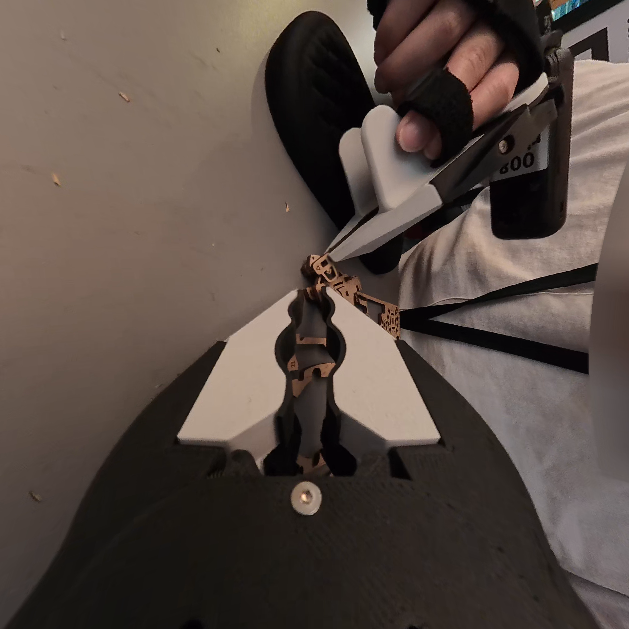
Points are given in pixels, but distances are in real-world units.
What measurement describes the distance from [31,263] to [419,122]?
6.33 inches

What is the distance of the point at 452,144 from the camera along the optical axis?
132 millimetres

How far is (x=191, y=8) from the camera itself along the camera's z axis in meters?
0.114

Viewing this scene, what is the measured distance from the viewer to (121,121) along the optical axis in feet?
0.293

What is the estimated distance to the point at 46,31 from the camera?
0.249 feet

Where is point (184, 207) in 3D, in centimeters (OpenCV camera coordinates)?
(-5.2, -4.3, 10.5)

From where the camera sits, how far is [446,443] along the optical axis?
63mm

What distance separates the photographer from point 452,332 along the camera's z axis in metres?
0.257

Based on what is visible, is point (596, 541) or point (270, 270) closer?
point (270, 270)

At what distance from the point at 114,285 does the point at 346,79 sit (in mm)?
206

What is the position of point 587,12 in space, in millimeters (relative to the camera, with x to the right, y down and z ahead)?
(440, -487, 426)

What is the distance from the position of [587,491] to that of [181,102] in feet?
1.105

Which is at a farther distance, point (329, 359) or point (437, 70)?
point (329, 359)

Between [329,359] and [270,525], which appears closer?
[270,525]

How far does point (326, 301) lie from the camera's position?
122 mm

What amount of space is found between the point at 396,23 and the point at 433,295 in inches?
8.58

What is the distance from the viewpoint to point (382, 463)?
0.192 feet

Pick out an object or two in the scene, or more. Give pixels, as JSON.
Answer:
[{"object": "wooden assembly", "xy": [343, 289]}]
